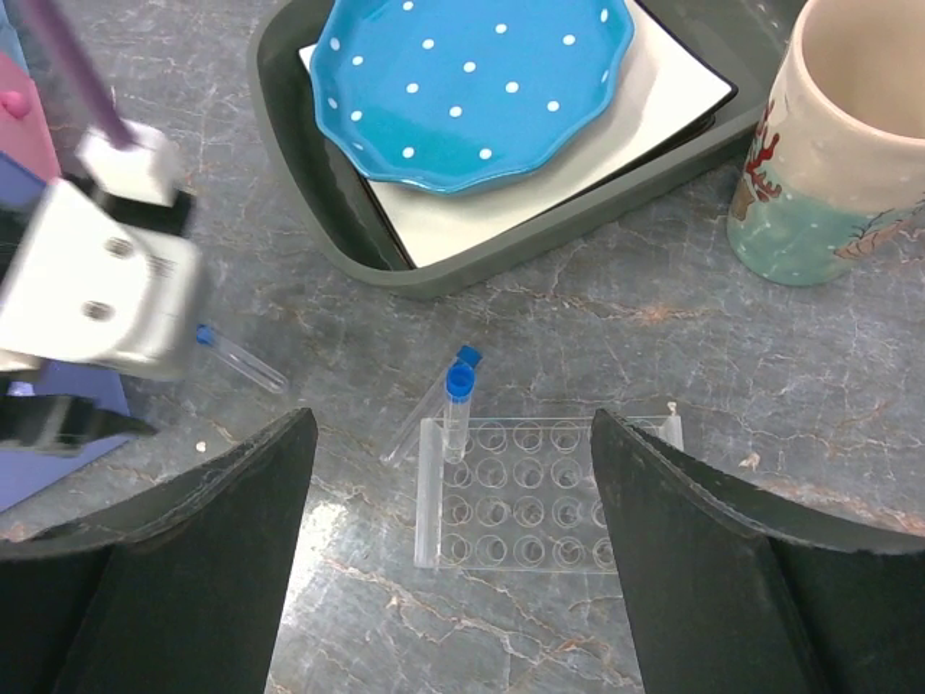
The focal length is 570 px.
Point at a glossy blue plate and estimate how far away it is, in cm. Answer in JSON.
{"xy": [444, 94], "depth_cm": 35.0}
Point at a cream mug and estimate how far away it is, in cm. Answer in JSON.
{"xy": [833, 180], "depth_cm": 22.9}
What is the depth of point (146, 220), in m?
0.17
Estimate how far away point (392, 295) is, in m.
0.37
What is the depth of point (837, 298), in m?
0.32
